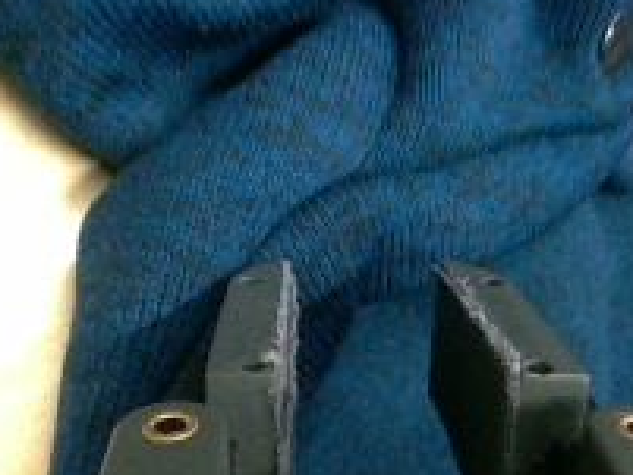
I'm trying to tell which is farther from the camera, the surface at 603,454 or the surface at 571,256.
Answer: The surface at 571,256.
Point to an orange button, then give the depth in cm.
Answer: No orange button in view.
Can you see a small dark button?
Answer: Yes.
